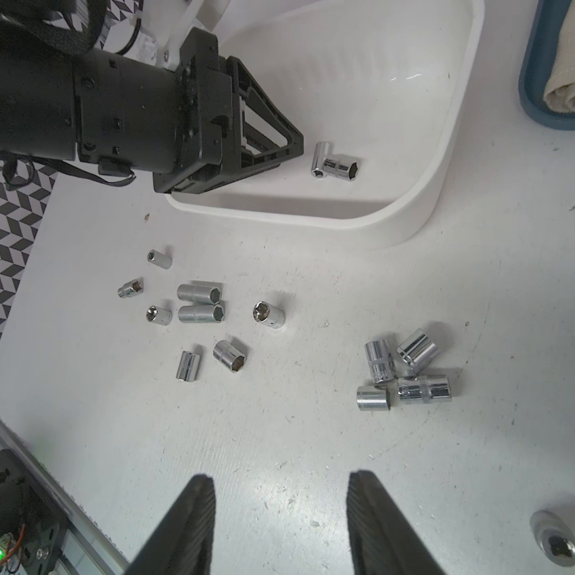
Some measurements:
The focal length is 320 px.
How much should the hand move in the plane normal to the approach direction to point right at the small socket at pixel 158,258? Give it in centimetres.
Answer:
10.6 centimetres left, 3.2 centimetres down
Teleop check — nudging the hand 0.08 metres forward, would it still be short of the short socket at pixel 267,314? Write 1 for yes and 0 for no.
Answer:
1
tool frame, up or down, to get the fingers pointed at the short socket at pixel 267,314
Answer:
down
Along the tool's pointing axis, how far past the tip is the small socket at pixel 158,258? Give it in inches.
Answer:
10.3 inches
